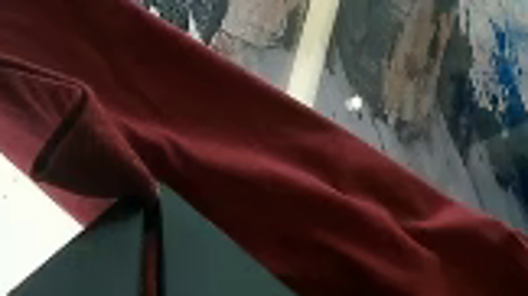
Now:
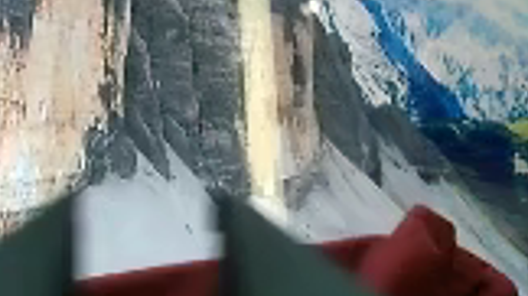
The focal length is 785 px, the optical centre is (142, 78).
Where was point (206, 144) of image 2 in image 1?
[361, 64]
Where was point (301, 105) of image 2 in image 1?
[429, 73]
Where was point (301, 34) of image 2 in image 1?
[443, 23]
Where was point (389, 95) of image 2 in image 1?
[491, 105]
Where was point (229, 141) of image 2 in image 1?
[375, 70]
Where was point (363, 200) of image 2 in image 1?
[449, 166]
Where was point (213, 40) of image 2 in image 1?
out of view
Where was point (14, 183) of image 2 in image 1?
[240, 17]
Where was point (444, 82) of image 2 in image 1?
out of view
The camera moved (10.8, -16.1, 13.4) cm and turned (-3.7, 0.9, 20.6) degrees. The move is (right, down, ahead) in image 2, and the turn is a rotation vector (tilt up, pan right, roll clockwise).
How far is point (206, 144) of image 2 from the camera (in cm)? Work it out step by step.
Match in image 1: (361, 64)
Lens distortion: small
Corrected for the turn = (361, 64) rotated by (3.7, -0.9, -20.6) degrees = (321, -60)
Parallax in y = -60 - 144 = -204 px
Pixels from centre = -60 - 78 = -138 px
Depth = (focal length * move down - pixels from centre * move ahead) / parallax = (785 * (-16.1) - (-138) * 13.4) / (-204) = (-12638.5 - (-1849.2)) / (-204) = -10789.3 / (-204) = 52.9 cm
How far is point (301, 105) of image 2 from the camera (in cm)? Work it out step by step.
Match in image 1: (429, 73)
Lens distortion: small
Corrected for the turn = (429, 73) rotated by (3.7, -0.9, -20.6) degrees = (388, -75)
Parallax in y = -75 - 105 = -180 px
Pixels from centre = -75 - 78 = -153 px
Depth = (focal length * move down - pixels from centre * move ahead) / parallax = (785 * (-16.1) - (-153) * 13.4) / (-180) = (-12638.5 - (-2050.2)) / (-180) = -10588.3 / (-180) = 58.8 cm
